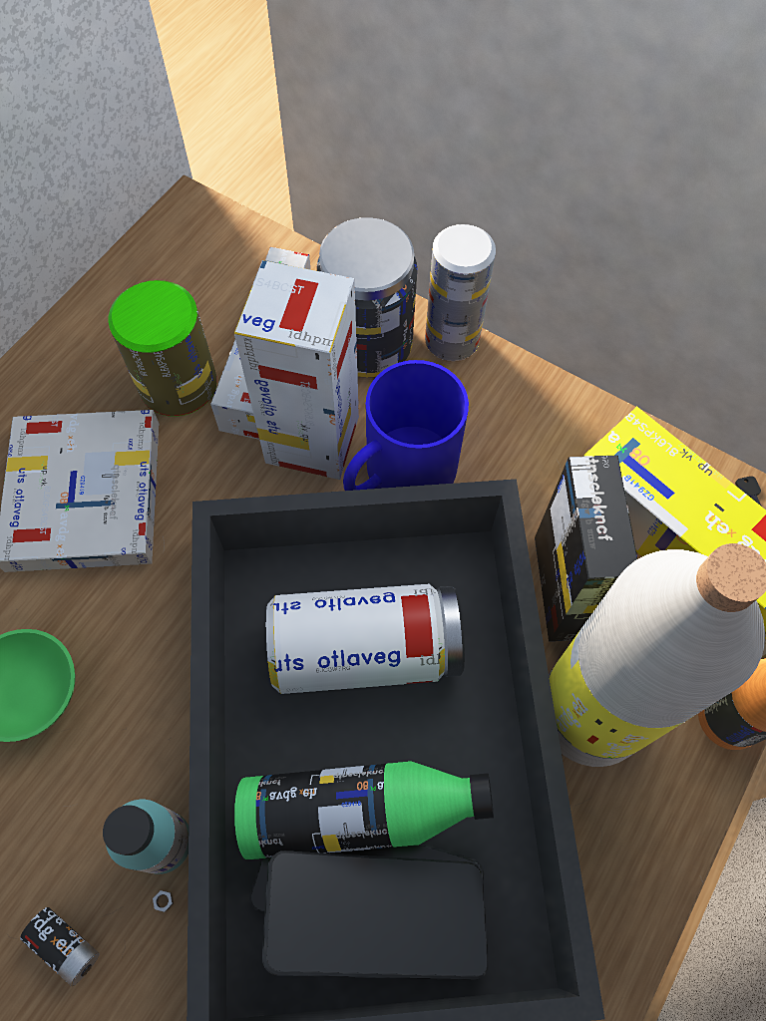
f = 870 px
(1) How far is the can near x=458, y=291 located from the key near x=749, y=488 in cm?
Solution: About 31.5cm
(2) What depth does the camera see the can near x=458, y=291 at in cm?
Solution: About 74.5cm
(3) Tell me how far into the scene the key near x=749, y=488 sits, measured from the camera. Answer in cm.
Solution: About 78.3cm
(4) Give an estimate of the distance between the box near x=582, y=542 and the bottle near x=147, y=837. Answer in cm.
Solution: About 34.7cm
(5) How far back from the lens is the box near x=582, y=542 in cm?
Solution: About 60.1cm
(6) The spot at pixel x=217, y=258 vs the bottle near x=147, y=837: is the first one nearer the camera? (Y/N)
Solution: N
(7) Need to know the nearer one: the spot at pixel x=675, y=758 or the spot at pixel x=632, y=315.
Solution: The spot at pixel x=675, y=758
